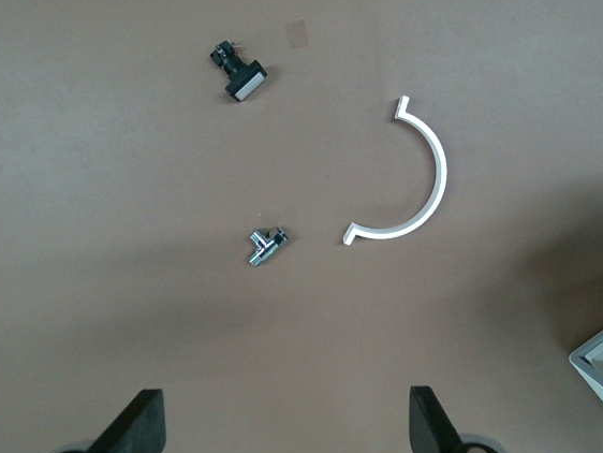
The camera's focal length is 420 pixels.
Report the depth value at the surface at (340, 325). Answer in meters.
0.571 m
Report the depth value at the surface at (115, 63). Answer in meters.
0.518 m
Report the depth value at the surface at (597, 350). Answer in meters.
0.547 m
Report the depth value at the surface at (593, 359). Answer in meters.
0.544 m
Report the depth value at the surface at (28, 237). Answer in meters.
0.561 m
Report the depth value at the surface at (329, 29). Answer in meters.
0.504 m
